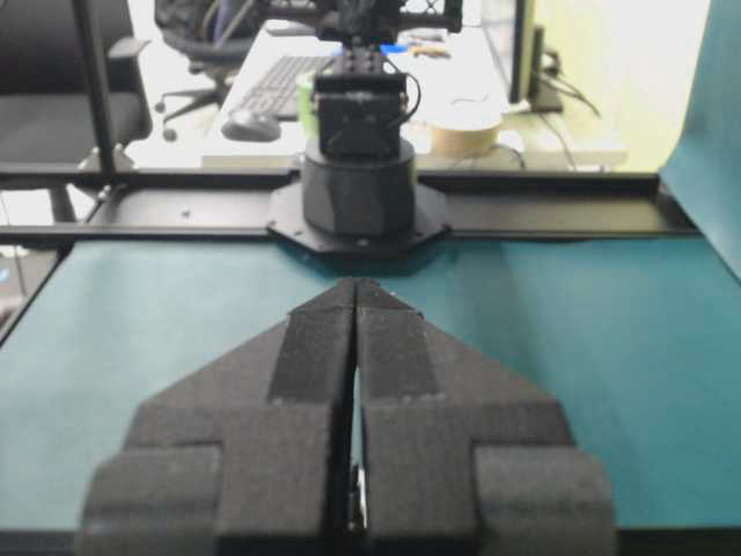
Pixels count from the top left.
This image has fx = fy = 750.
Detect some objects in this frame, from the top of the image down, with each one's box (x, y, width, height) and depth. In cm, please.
black office chair: [0, 0, 152, 220], 171.2 cm
white desk: [201, 28, 427, 143], 122.1 cm
black keyboard: [235, 57, 96, 63], 113.1 cm
black computer mouse: [221, 109, 60, 33], 98.9 cm

